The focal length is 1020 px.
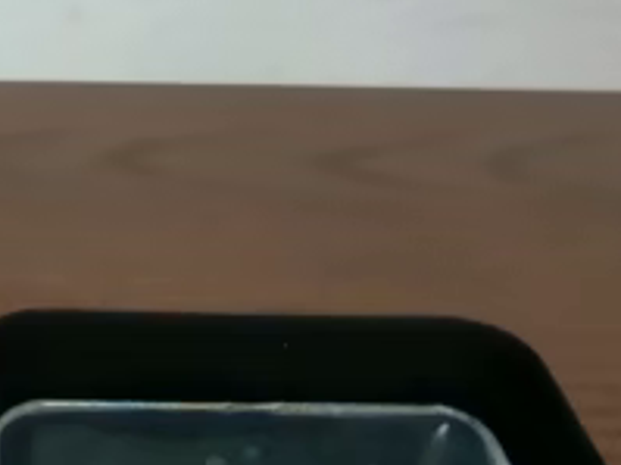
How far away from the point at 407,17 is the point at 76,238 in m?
0.269

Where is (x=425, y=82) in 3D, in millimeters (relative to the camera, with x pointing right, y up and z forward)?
(67, 91, 646)

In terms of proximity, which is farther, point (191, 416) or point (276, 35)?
point (276, 35)

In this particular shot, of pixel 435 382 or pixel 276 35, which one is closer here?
pixel 435 382

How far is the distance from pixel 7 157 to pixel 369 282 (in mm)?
194

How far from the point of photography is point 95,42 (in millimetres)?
577

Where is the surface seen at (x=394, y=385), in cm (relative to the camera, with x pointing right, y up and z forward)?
(2.6, -5.1, 34.8)

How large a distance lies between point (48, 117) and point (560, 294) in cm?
27.5

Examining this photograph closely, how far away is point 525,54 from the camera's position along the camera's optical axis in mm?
652

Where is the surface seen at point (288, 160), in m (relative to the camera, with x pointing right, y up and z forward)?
(-0.013, 0.037, 0.539)

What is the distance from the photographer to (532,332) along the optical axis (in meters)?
0.439

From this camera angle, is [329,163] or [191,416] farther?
[329,163]

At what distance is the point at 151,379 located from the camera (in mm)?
328

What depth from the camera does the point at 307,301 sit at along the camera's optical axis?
1.410 ft

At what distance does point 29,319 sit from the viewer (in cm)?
30.7

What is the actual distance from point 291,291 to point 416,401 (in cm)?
9.8

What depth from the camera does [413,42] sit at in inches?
24.76

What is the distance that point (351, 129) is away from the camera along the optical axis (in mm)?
584

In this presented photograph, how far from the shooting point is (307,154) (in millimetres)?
549

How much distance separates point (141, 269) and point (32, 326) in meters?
0.127

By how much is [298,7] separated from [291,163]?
0.372ft
